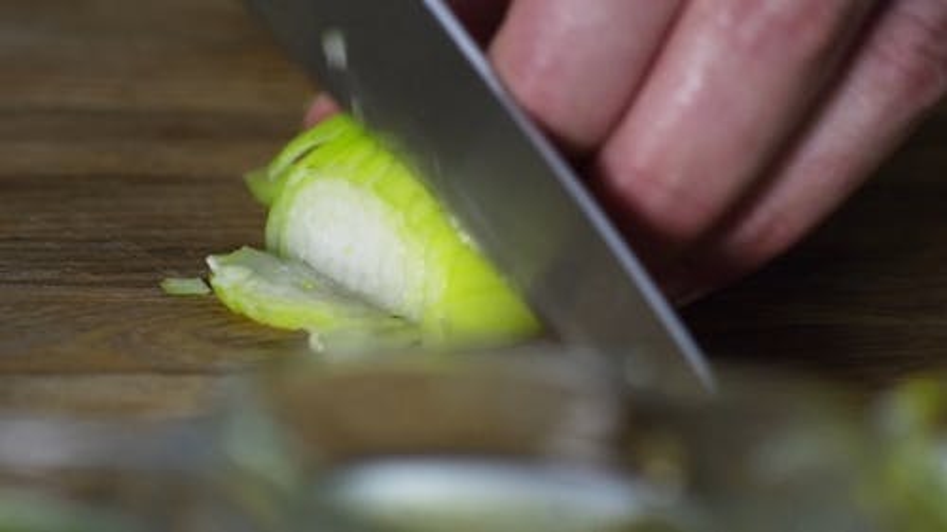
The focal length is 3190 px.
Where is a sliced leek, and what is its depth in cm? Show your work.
Pixel: (364, 252)
Edges: (247, 180), (538, 328)
Size in pixels = √((538 − 247)² + (328 − 180)²) = 326 px
Real size ≈ 5.0 cm
Depth = focal length × real size / size in pixels = 3190 × 5.0 / 326 = 48.9 cm
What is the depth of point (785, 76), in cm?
44.3
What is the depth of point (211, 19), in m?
0.645
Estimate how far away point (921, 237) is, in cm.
52.5
